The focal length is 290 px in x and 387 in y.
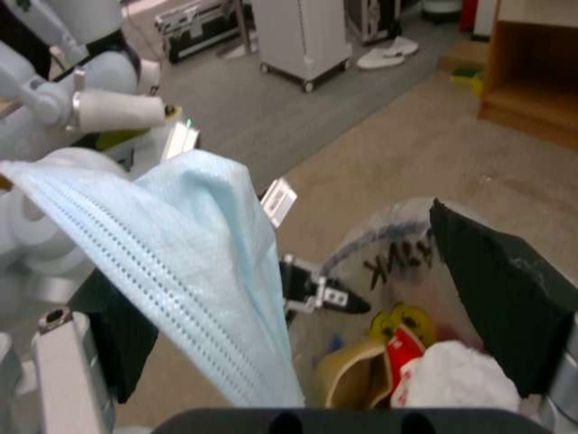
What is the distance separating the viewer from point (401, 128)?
4.043 ft

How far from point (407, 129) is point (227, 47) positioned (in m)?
1.943

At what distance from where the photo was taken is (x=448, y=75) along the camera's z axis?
143.6cm

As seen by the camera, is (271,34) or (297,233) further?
(271,34)

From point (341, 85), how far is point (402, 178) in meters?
0.756

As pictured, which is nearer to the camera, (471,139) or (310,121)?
(471,139)

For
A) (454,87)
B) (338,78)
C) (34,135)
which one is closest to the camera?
(34,135)

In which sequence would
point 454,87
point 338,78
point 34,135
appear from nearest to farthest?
point 34,135
point 454,87
point 338,78

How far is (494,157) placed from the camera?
1002 millimetres

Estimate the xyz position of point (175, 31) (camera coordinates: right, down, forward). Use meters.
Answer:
(-0.991, -1.224, 2.554)

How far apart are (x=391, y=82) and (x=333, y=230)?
0.898m

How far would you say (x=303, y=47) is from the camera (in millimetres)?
1544

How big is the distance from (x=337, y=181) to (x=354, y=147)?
0.192 metres

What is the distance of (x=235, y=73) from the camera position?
2.118 metres

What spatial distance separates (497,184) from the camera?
3.023 feet

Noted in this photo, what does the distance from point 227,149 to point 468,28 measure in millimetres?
1510

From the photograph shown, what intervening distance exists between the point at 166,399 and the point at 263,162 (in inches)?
31.28

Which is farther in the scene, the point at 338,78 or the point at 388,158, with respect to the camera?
the point at 338,78

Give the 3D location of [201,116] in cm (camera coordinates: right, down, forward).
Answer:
(-52.4, -45.7, 175.3)

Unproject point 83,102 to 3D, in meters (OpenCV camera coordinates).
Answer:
(-0.592, -0.250, 0.841)

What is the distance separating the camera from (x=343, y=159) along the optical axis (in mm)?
1172

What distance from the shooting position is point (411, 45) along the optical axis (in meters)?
1.684

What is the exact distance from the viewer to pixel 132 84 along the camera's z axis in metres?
1.007
